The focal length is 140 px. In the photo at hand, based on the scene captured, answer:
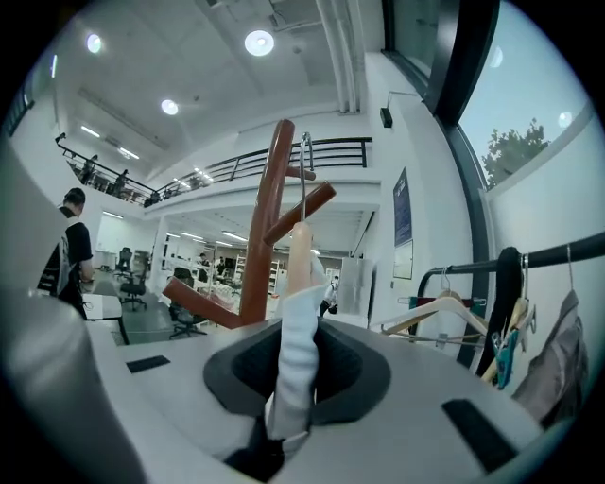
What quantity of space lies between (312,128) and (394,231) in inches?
115.31

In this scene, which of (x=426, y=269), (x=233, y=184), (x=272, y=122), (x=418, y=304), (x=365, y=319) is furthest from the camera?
(x=272, y=122)

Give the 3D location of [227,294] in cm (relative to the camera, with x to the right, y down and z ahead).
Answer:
(-227.9, 146.9, 390.5)

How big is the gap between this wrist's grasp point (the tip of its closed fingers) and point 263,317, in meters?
0.067

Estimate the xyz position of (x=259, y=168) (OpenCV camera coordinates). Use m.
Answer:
(-0.869, -1.548, 2.596)

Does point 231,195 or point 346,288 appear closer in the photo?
point 346,288

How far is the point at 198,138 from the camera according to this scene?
127.10 inches

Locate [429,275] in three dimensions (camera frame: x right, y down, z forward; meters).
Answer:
(0.509, 0.119, 0.456)

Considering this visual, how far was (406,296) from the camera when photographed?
0.667 metres

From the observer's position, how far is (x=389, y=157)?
3.639 feet

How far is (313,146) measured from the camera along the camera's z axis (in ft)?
7.676

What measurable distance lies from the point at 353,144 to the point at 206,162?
4.035 meters

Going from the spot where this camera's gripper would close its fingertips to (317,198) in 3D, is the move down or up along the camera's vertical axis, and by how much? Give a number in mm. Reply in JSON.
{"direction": "up", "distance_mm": 101}

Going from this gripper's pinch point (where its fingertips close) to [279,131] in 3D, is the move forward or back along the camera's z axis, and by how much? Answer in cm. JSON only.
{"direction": "forward", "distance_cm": 8.3}

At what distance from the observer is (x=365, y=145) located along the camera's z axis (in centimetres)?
209.1

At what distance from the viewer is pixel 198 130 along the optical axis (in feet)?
9.786

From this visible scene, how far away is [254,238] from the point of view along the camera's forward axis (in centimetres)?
16.1

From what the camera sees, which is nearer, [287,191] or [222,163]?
[287,191]

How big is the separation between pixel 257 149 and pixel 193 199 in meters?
1.906

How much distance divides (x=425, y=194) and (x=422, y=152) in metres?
0.284

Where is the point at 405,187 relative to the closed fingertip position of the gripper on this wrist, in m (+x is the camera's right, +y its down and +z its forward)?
(0.671, -0.432, 0.669)

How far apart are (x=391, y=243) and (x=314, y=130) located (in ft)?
9.336

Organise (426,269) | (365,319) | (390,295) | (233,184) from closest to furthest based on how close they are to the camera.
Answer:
(426,269)
(390,295)
(365,319)
(233,184)

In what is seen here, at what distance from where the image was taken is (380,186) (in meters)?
1.676

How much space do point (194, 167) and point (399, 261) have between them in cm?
558.3

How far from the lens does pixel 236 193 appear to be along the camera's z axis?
2368 millimetres

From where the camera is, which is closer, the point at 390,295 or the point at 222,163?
the point at 390,295
